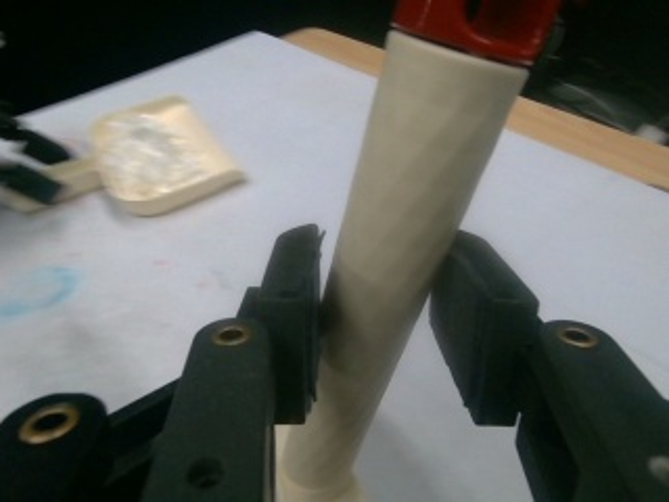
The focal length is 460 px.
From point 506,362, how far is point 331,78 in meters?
0.50

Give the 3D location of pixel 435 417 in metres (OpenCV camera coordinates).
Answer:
(0.052, 0.085, 0.231)

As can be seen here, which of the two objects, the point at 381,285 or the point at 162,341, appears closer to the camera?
the point at 381,285

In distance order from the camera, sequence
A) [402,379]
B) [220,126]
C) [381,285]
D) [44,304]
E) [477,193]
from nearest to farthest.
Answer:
[381,285] < [402,379] < [44,304] < [477,193] < [220,126]

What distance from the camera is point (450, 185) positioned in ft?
0.25

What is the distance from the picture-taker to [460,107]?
0.07 m

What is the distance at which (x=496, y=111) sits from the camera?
0.235 ft

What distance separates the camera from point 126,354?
0.27m

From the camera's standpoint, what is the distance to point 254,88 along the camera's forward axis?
1.702ft

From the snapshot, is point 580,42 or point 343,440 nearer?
point 343,440

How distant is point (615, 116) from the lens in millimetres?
1630

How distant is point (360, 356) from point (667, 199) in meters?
0.34

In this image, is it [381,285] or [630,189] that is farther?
[630,189]

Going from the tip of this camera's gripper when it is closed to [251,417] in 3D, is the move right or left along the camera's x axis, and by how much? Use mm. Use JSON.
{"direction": "left", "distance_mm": 20}

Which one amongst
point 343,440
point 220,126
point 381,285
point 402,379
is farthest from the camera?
point 220,126

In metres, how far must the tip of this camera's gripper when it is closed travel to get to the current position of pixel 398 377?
0.15

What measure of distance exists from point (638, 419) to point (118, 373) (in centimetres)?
27.1

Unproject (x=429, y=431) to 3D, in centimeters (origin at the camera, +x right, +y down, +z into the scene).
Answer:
(4.7, 9.0, 22.5)

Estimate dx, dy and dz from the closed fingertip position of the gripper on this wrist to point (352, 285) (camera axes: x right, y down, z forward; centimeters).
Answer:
(-0.7, 0.0, -2.0)

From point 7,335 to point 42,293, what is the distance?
3.5cm

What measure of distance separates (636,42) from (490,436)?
1864 millimetres

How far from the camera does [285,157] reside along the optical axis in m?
0.41

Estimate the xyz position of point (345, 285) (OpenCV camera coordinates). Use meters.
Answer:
(0.002, 0.007, 0.093)

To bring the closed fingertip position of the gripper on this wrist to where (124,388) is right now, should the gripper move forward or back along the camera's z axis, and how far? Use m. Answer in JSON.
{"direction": "forward", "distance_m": 0.145}

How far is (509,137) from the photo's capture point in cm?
40.8

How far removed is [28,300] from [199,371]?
0.32m

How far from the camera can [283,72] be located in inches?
21.51
